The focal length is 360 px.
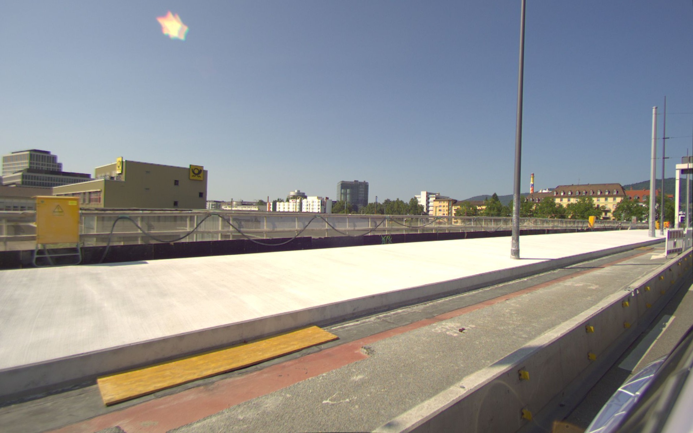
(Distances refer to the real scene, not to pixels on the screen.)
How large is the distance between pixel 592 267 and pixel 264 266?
986 centimetres

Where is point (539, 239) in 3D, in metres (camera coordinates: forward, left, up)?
(18.51, -10.21, -1.35)

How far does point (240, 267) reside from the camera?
7.78m

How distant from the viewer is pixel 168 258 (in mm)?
8983

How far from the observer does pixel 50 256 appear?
25.5 feet

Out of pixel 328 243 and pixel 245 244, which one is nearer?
pixel 245 244

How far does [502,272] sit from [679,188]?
157 ft

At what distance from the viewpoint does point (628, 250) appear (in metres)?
16.8

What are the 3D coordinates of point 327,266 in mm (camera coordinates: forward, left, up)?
(8294, 330, -1202)

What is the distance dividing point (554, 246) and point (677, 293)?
846cm

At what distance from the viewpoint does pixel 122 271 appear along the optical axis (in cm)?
703

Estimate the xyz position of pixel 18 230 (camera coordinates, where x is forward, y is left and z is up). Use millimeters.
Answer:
(7488, 6755, -365)

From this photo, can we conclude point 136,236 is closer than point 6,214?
No

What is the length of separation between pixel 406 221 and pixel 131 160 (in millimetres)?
81649

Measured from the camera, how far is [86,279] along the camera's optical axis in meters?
6.26

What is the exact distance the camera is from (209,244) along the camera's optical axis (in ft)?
32.9

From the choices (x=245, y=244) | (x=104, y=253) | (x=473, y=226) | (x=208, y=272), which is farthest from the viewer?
(x=473, y=226)

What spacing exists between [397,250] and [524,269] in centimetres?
364

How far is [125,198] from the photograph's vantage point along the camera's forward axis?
3114 inches

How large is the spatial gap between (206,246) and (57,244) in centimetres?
329

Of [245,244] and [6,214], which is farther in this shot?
[245,244]

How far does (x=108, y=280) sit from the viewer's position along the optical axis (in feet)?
20.3

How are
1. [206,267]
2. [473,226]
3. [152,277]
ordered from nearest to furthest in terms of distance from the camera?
[152,277] < [206,267] < [473,226]
